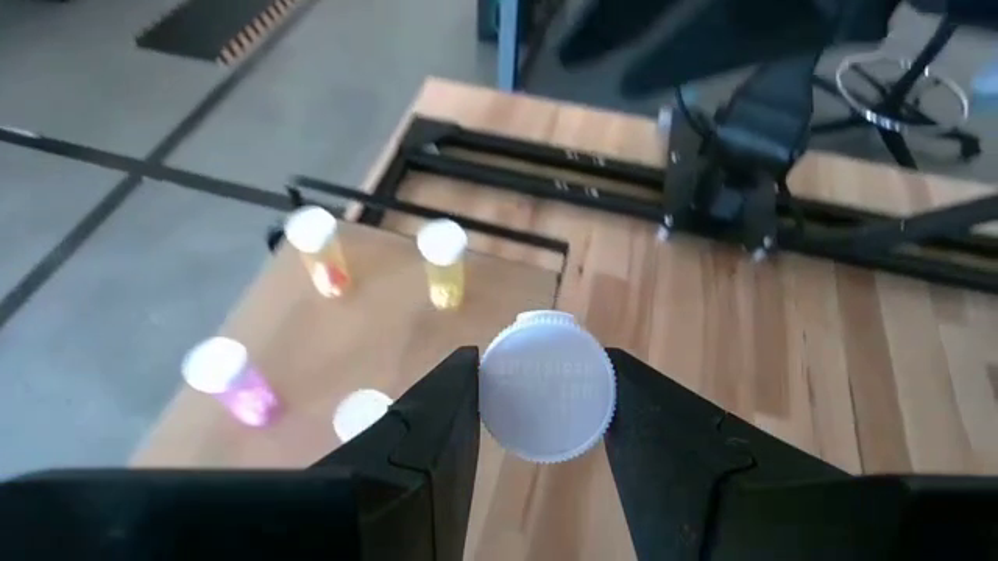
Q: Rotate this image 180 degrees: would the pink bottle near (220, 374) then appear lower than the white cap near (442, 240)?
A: no
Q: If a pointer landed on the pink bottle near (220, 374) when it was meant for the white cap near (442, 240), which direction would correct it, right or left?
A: right
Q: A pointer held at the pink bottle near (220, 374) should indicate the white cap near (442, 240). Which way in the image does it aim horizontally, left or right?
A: right
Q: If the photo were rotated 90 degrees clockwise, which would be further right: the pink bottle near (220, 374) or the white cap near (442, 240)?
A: the white cap
